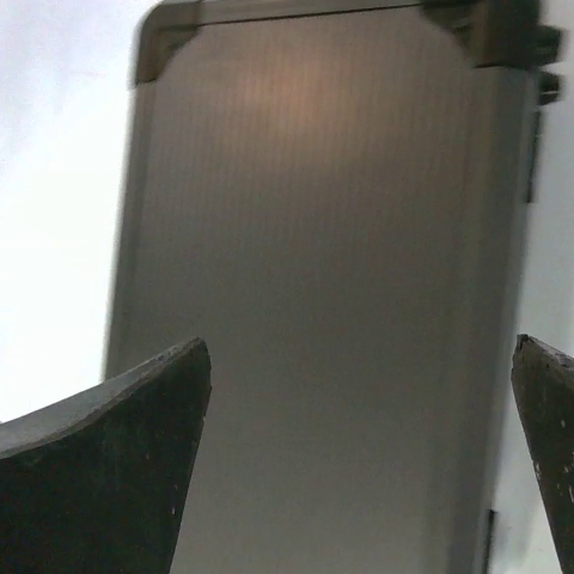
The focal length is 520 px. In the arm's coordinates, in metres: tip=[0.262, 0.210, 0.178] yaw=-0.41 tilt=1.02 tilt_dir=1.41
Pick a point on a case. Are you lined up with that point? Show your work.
Case: at (334, 124)
Spot straight below the gripper: (421, 343)
Error right in the image ≈ -0.036 m
Error up in the image ≈ 0.096 m
Image right, in the arm's axes = (cos(yaw), sin(yaw)) = (cos(-0.41), sin(-0.41)) = (0.917, -0.399)
Image up, in the arm's axes = (-sin(yaw), cos(yaw)) = (0.399, 0.917)
Move = error right × image right + error up × image up = -0.036 × (0.917, -0.399) + 0.096 × (0.399, 0.917) = (0.005, 0.102) m
Target = tip + move = (0.262, 0.210) + (0.005, 0.102) = (0.267, 0.312) m
Distance to move = √(0.005² + 0.102²) = 0.102 m
Lined up (within 0.02 m)? 0.102 ≥ 0.02, so no
